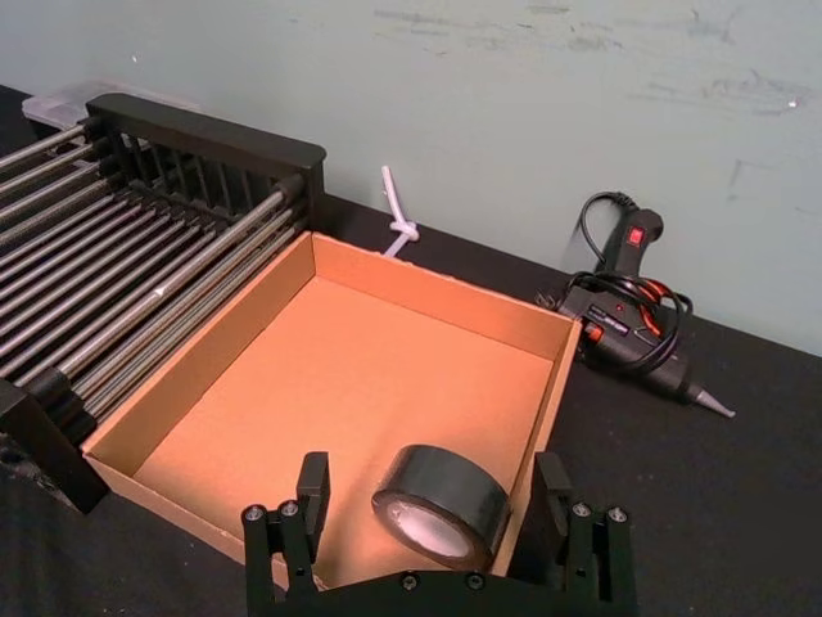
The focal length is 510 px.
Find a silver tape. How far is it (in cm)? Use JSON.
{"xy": [442, 503], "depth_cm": 20.2}
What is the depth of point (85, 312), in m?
0.334
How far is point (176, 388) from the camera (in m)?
0.280
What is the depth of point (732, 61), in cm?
28.8
